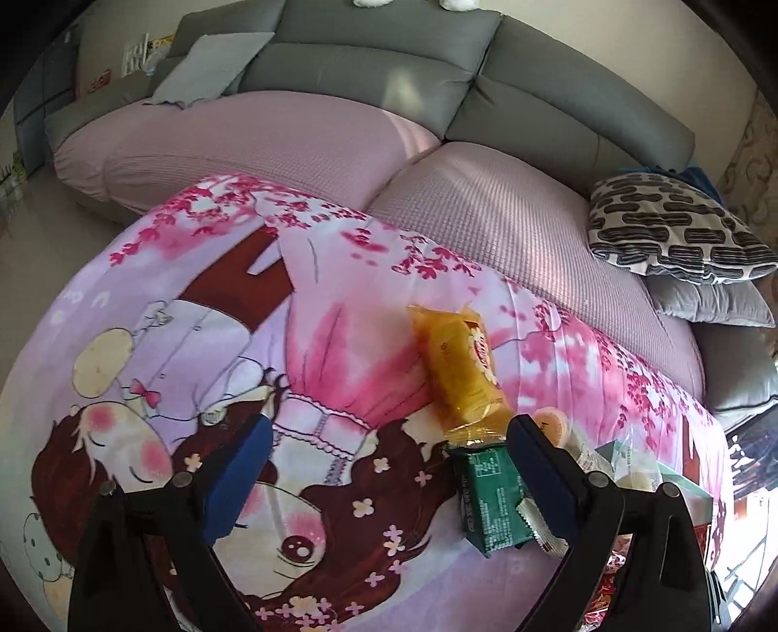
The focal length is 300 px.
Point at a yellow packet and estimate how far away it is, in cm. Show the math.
Pixel: (455, 349)
Edges: (446, 312), (483, 442)
Size in pixels = √((483 − 446)² + (442 − 312)²) = 135 px
Real size ≈ 9.2 cm
Distance = focal length × real size ÷ size in pixels = 300 × 9.2 ÷ 135 = 20.4 cm
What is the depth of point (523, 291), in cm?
31.0
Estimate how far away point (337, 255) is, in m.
0.27
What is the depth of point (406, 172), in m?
0.47
